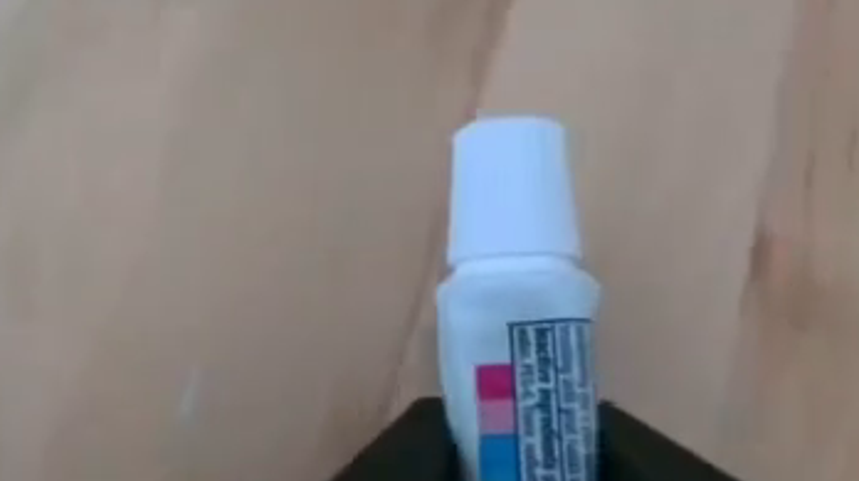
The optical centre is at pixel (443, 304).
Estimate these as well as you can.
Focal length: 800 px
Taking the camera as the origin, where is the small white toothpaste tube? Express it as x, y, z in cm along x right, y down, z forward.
(0.8, -0.1, 8.7)
